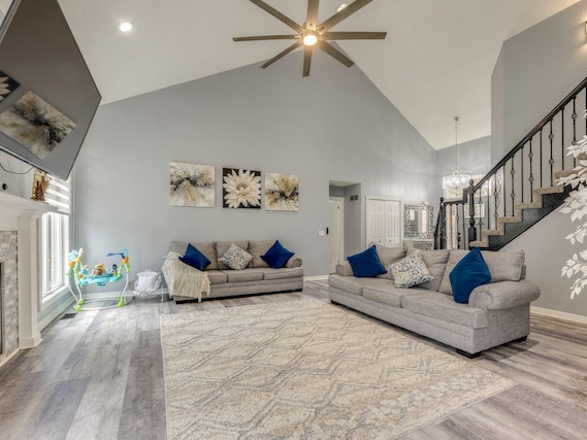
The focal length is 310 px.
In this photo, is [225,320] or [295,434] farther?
[225,320]

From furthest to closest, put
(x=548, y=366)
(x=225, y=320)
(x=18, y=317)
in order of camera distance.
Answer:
1. (x=225, y=320)
2. (x=18, y=317)
3. (x=548, y=366)

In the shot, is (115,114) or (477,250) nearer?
(477,250)

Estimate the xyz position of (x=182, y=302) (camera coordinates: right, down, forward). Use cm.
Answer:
(-164, 122, 456)

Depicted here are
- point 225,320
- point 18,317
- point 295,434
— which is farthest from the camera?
point 225,320

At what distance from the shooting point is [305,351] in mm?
2714

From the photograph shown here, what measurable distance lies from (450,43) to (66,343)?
6.90 meters

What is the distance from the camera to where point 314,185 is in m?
6.56

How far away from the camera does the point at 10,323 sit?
2702 millimetres

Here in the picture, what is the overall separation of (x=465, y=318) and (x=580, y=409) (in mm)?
848

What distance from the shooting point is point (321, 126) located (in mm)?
6655

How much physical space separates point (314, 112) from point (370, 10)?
2059 millimetres

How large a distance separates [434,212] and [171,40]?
7.38 meters

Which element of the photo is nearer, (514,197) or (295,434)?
(295,434)

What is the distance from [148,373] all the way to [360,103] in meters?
6.75

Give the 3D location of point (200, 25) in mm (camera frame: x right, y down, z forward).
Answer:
(-1152, -2425, 3844)

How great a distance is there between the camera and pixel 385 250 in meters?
4.29

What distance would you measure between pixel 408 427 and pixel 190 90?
18.5ft

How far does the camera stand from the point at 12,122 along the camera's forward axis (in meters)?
1.97

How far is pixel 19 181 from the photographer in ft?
9.84

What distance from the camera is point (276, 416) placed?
5.84 ft

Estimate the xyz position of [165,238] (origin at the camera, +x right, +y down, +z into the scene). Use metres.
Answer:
(-2.14, 0.31, 5.18)

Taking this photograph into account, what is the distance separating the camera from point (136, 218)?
16.4ft
